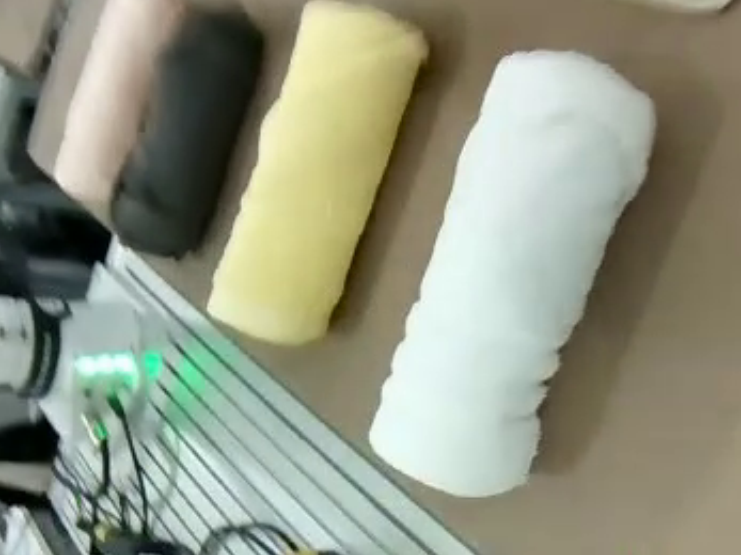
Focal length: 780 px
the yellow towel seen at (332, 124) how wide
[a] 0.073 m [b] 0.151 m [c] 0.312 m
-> a
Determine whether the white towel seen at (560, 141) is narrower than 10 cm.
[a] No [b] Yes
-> b
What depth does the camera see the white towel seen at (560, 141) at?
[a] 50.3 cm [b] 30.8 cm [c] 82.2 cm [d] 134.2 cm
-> b
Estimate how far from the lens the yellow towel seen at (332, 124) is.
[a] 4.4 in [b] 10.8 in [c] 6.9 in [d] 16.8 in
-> d
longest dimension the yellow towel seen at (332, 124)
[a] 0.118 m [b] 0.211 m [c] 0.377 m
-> b
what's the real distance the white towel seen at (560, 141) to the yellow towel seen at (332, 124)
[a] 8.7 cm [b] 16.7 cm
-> b
